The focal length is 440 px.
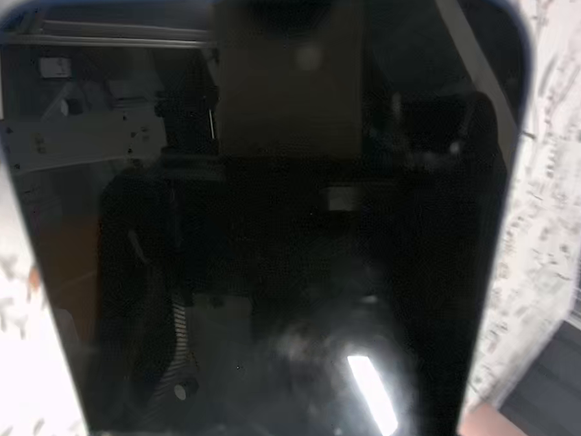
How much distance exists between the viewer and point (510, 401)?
2.220 feet

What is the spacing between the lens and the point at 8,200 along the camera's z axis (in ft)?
0.345

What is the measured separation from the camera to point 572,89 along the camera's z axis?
12.09 inches

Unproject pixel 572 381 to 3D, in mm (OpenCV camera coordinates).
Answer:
(410, 224, 665)

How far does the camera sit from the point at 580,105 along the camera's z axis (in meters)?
0.331

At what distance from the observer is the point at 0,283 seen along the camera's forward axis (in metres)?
0.112

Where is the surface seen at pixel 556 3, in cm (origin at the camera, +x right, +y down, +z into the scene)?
(14.2, -10.8, 24.1)

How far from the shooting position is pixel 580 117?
1.121 feet

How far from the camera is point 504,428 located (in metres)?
0.514

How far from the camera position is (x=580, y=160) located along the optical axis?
15.20 inches

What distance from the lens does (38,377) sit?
132mm
